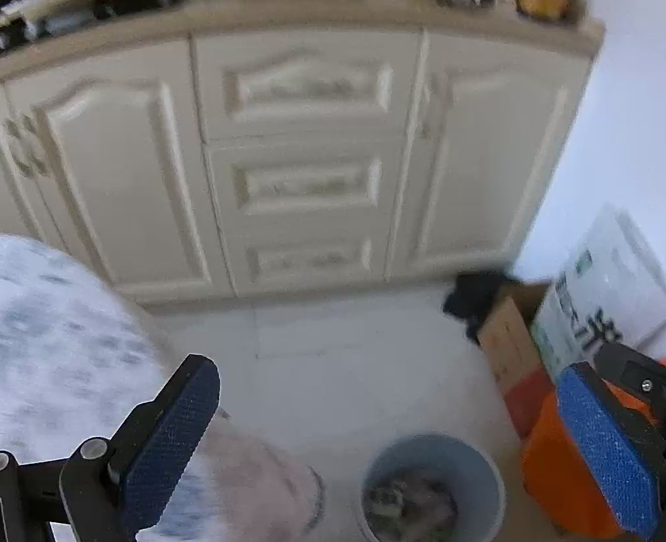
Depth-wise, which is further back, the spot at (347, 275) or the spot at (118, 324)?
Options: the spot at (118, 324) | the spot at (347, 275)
the spot at (347, 275)
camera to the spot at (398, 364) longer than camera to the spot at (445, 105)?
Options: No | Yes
Yes
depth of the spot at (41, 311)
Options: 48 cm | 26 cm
26 cm
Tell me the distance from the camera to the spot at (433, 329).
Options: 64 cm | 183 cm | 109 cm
109 cm
